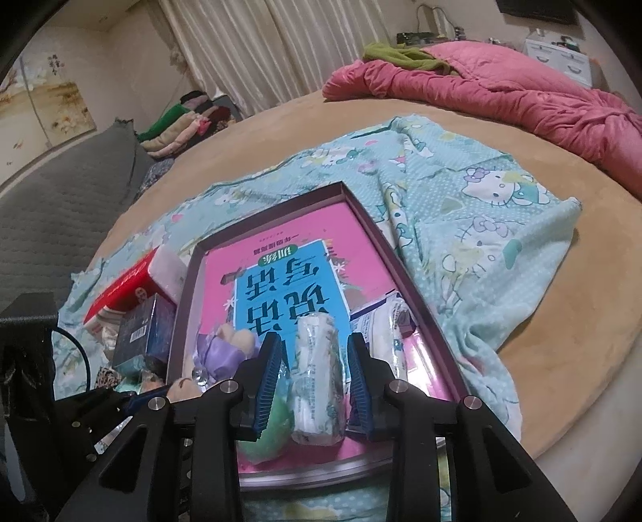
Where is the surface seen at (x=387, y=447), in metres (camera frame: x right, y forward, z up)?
(0.045, 0.125, -0.109)

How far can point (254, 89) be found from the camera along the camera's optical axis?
203.9cm

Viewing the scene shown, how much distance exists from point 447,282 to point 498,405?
108 millimetres

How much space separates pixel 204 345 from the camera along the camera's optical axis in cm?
17.1

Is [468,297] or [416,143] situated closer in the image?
[468,297]

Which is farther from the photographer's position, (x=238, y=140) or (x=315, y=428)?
(x=238, y=140)

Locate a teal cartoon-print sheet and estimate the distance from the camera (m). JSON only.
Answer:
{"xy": [481, 225], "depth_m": 0.215}

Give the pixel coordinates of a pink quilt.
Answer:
[502, 96]

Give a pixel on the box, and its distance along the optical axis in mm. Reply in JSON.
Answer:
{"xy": [268, 214], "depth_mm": 322}

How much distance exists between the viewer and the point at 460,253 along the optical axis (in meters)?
0.201

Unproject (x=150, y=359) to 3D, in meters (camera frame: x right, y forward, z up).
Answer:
(-0.153, 0.181, -0.077)

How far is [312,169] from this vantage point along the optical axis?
1.432 feet

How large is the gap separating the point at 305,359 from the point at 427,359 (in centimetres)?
8.9

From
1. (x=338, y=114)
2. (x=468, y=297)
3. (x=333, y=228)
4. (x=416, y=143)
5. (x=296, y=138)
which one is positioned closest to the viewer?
(x=468, y=297)

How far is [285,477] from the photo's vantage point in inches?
5.00

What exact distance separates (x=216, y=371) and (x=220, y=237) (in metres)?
0.219

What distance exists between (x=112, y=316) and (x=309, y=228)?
28.3cm

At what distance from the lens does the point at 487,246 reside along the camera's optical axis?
0.639 ft

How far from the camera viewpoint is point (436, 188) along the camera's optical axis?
27.4cm

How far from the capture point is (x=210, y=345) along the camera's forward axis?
0.556ft
